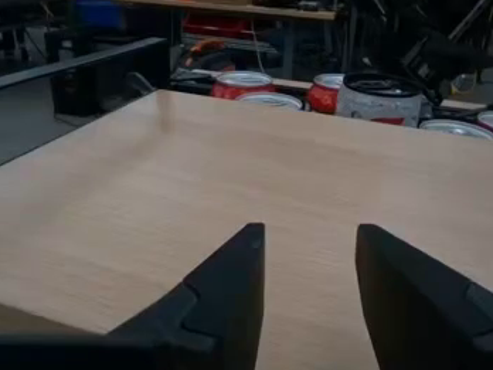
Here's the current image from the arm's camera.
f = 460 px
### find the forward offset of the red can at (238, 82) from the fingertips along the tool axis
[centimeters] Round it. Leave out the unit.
33

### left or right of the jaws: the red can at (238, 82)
left

